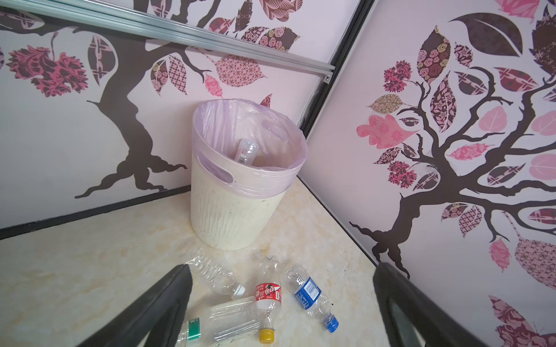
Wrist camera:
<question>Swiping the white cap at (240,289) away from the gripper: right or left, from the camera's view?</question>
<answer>left</answer>
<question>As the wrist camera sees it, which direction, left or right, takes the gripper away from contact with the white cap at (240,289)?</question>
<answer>right</answer>
